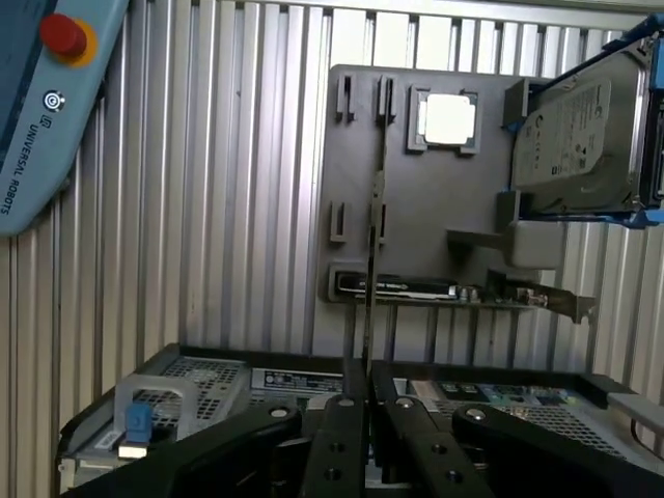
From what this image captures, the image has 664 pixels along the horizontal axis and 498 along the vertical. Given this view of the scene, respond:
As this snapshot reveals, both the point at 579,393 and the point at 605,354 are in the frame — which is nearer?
the point at 579,393

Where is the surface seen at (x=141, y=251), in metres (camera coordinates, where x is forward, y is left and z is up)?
(0.379, 0.177, 0.002)

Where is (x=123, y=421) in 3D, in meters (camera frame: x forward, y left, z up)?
(0.243, 0.125, -0.101)

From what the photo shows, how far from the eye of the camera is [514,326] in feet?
1.285

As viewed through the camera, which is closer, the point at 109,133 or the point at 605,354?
the point at 109,133

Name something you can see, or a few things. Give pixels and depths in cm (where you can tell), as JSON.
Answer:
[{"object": "silver hard drive", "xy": [582, 134], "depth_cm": 27.8}, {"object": "teach pendant", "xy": [42, 105], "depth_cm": 33.1}, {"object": "ram", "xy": [371, 227]}]

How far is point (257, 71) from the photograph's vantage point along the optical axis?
0.371 metres

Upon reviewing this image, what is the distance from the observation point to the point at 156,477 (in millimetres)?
75

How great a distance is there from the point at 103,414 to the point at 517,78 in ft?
1.396

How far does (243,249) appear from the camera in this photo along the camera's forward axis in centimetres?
37.9

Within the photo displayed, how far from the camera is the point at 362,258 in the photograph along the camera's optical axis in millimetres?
378

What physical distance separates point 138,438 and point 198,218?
0.665 ft

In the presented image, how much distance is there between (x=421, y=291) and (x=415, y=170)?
124mm

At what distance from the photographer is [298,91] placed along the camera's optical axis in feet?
1.223

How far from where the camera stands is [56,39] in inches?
12.30

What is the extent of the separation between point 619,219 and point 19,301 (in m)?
0.488

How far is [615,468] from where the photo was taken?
0.257ft
